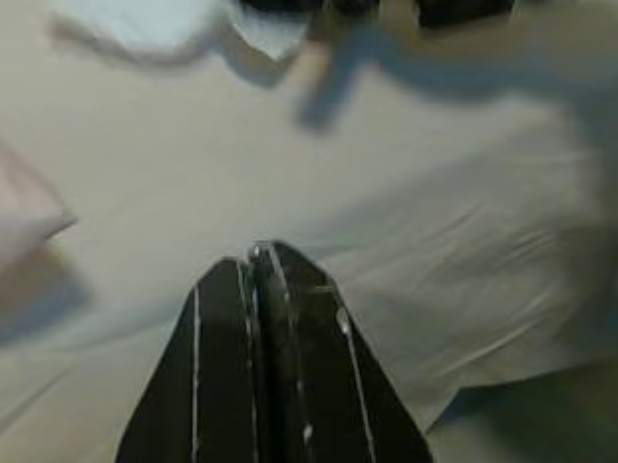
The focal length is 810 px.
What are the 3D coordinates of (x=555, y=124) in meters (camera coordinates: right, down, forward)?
(0.084, -0.037, 0.295)

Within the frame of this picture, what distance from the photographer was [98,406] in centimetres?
24.3

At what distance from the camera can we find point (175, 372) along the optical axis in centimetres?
8.1

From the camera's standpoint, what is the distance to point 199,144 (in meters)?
0.272

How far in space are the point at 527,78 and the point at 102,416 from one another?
185 millimetres

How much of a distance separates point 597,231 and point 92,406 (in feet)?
0.638

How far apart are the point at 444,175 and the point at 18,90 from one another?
0.150 metres

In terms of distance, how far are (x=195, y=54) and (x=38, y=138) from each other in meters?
0.064

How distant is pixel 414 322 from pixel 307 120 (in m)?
0.080

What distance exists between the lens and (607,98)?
0.993ft

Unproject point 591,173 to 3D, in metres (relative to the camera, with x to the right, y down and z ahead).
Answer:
(0.099, -0.020, 0.304)

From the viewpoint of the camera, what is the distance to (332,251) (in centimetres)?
26.9

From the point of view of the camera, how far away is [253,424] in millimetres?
75

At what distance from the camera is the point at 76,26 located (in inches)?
11.48

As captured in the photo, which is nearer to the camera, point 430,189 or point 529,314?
point 430,189

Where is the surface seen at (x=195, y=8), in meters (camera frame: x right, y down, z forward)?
(-0.042, -0.083, 0.299)

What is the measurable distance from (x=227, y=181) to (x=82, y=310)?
6.3 cm

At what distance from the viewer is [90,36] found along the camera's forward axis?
0.952ft

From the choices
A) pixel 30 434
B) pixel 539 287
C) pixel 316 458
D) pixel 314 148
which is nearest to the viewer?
pixel 316 458

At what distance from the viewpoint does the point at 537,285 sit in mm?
322

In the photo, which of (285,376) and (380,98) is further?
(380,98)

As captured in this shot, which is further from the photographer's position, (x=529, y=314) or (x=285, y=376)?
(x=529, y=314)

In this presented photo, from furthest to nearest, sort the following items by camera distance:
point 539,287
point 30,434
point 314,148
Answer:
point 539,287, point 314,148, point 30,434
